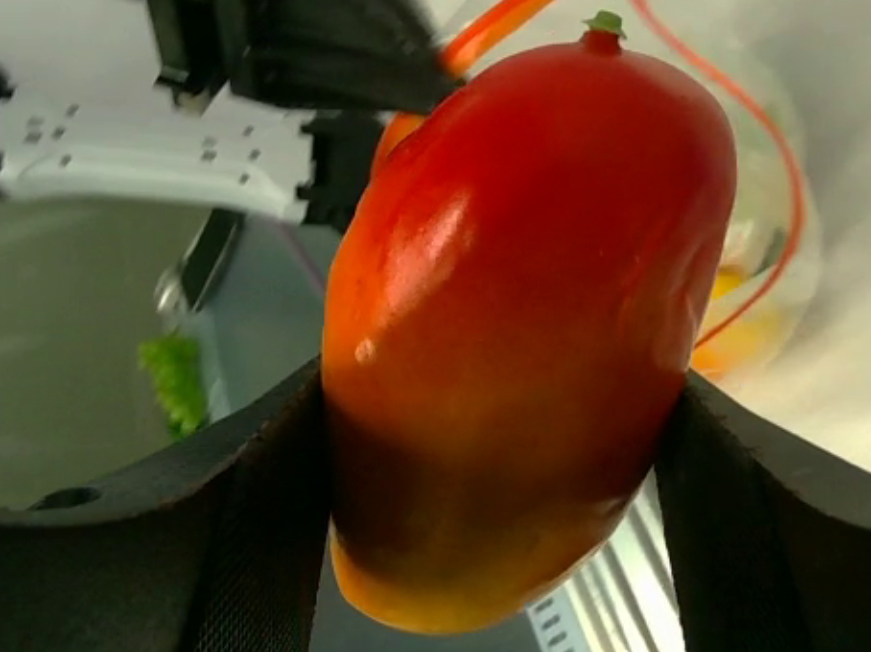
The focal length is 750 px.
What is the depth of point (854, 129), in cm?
40.2
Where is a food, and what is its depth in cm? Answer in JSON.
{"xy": [524, 265], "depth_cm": 10.0}
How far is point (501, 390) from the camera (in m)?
0.10
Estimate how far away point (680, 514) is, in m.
0.12
